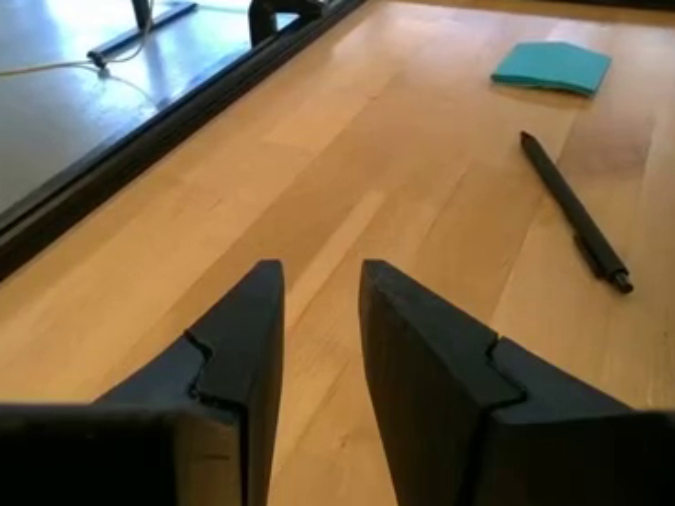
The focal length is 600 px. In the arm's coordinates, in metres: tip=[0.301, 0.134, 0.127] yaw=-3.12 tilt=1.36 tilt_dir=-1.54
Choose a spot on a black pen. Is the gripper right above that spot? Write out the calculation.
Black pen: pixel (606, 264)
Going straight down, the gripper lands: below the image
Offset right in the image ≈ 0.146 m
Offset up in the image ≈ 0.141 m
Image right, in the arm's axes = (cos(yaw), sin(yaw)) = (cos(-3.12), sin(-3.12)) = (-1.000, -0.022)
Image up, in the arm's axes = (-sin(yaw), cos(yaw)) = (0.022, -1.000)
Move = offset right × image right + offset up × image up = 0.146 × (-1.000, -0.022) + 0.141 × (0.022, -1.000) = (-0.143, -0.144) m
Goal = tip + move = (0.301, 0.134) + (-0.143, -0.144) = (0.158, -0.010) m
Distance to move = √((-0.143)² + (-0.144)²) = 0.203 m
Lined up (within 0.02 m)? 0.203 ≥ 0.02, so no
